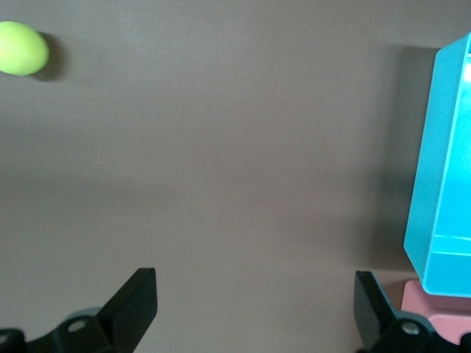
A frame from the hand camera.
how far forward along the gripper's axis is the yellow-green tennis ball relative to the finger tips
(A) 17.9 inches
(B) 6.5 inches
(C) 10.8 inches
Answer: C
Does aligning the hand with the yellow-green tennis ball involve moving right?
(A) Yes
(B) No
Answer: B
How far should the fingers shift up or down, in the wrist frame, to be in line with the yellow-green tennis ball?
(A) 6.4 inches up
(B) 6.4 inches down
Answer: A
